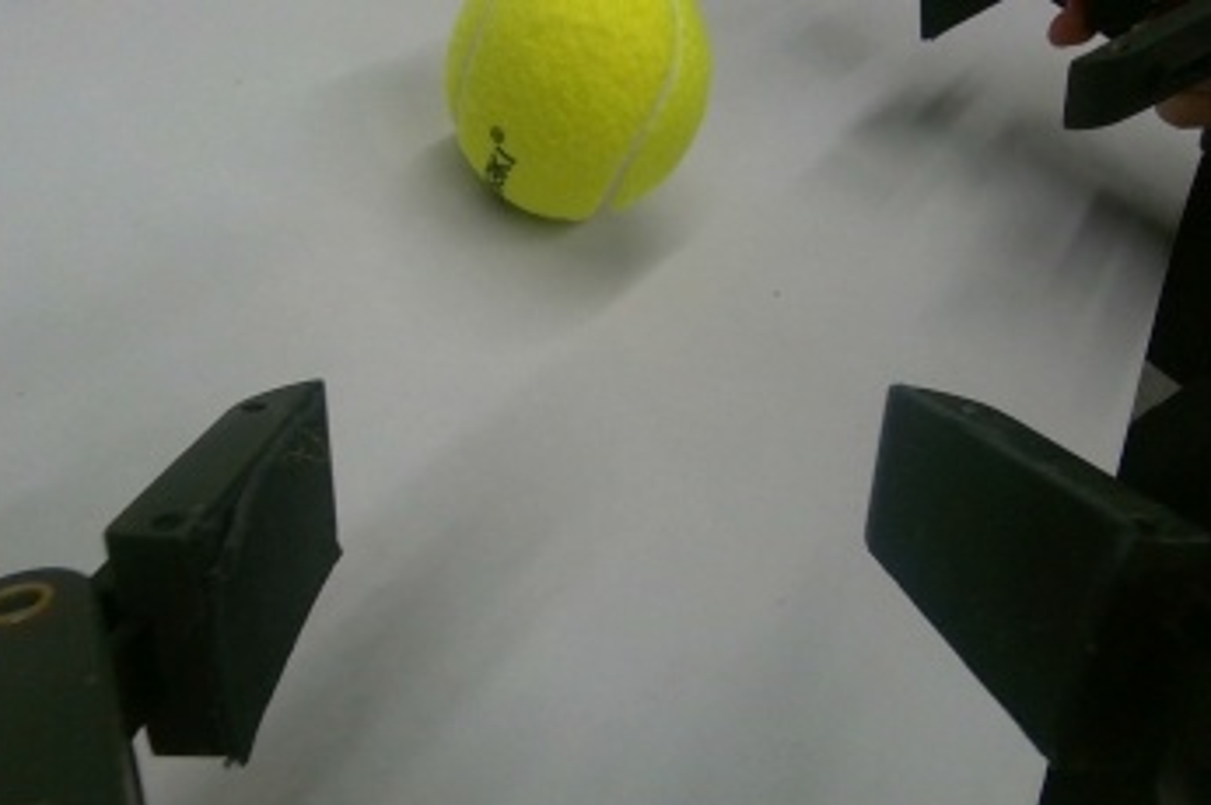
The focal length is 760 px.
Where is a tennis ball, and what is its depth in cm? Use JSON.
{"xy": [579, 75], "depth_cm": 16.2}
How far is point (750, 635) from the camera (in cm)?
16.2
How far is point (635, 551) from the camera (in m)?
0.17
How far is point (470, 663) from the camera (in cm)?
14.3
